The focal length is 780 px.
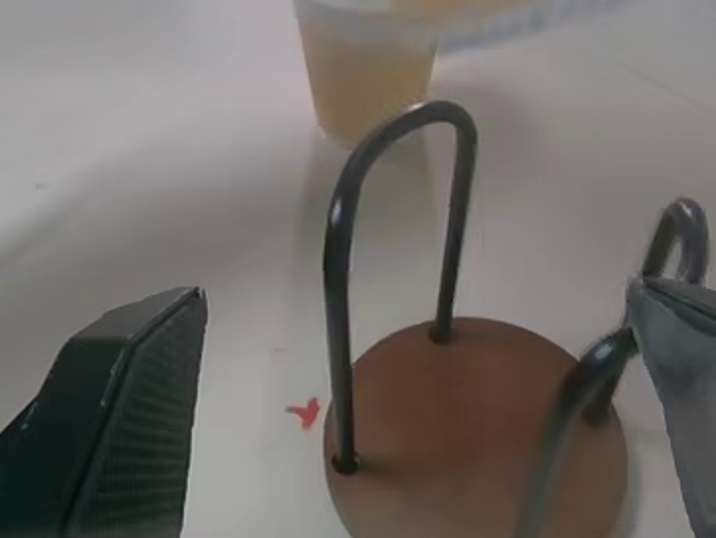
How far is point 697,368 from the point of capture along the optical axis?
0.086 metres

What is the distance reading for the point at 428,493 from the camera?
10.32 inches

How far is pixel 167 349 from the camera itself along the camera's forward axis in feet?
0.280

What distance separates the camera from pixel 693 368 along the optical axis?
8.7cm

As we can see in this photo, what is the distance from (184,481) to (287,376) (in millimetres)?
209

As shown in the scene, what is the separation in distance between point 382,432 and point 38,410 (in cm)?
21.5

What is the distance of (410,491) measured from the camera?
263 mm

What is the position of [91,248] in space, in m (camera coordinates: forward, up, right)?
(0.348, 0.009, -0.119)

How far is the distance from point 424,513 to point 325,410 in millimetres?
54

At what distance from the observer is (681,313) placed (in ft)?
0.293

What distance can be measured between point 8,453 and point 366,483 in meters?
0.211

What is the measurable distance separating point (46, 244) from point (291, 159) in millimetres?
120

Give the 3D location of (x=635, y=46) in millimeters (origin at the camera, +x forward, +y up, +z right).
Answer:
(439, 126, 157)

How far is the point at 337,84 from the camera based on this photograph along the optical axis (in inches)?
14.19

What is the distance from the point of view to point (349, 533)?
0.259 m

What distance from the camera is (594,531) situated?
0.253m

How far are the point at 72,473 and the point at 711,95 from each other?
42.4 centimetres

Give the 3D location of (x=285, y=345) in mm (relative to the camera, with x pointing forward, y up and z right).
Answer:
(309, -30, -28)
